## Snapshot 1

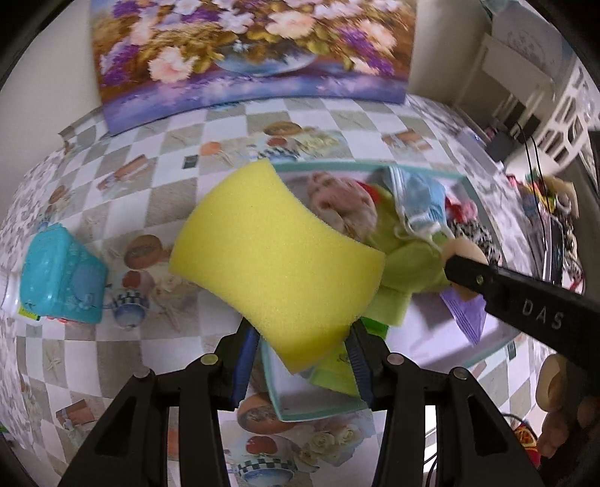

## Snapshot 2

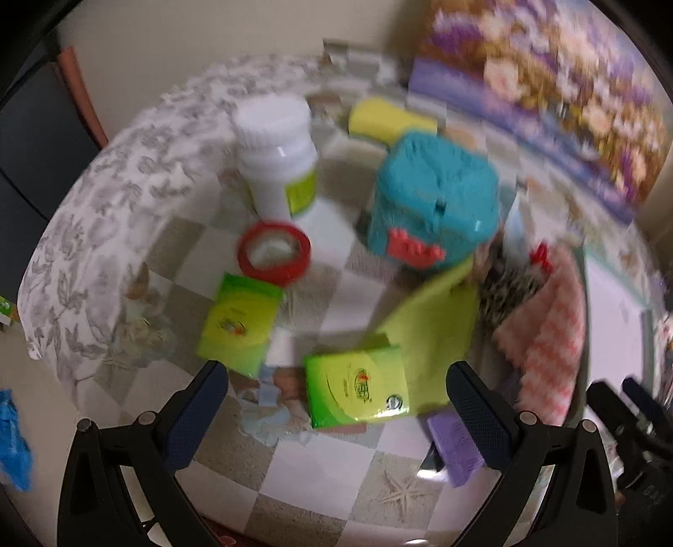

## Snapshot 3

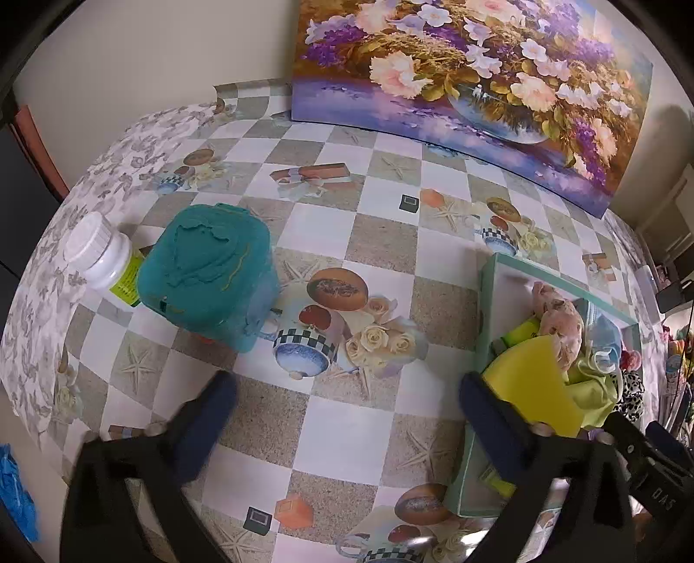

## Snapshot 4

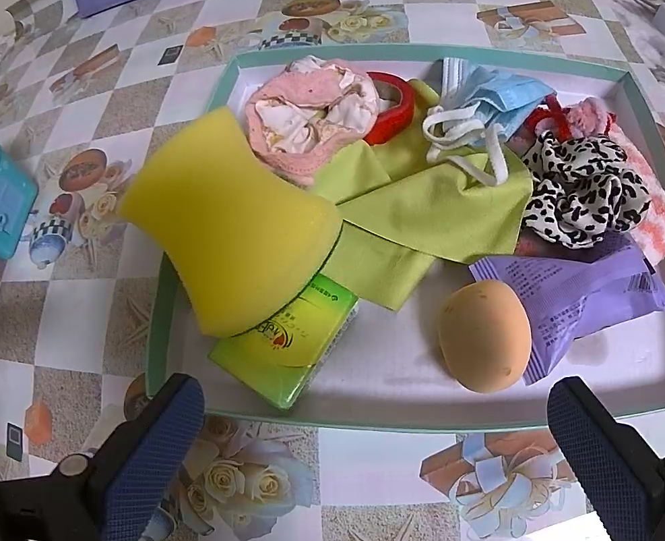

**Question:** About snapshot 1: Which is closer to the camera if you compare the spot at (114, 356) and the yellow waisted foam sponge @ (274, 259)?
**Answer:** yellow waisted foam sponge @ (274, 259)

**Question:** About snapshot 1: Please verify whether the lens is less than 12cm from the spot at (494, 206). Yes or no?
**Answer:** no

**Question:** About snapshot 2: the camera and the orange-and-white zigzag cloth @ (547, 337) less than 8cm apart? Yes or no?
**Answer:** no

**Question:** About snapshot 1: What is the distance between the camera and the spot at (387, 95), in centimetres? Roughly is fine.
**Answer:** 35

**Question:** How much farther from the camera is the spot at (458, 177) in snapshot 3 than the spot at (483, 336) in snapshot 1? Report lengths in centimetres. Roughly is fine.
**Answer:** 11

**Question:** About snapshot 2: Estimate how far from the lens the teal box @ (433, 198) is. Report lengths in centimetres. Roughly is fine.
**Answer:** 13

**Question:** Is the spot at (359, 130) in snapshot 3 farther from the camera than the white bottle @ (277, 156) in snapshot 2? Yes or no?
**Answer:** yes

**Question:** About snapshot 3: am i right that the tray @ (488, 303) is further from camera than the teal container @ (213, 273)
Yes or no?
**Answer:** yes

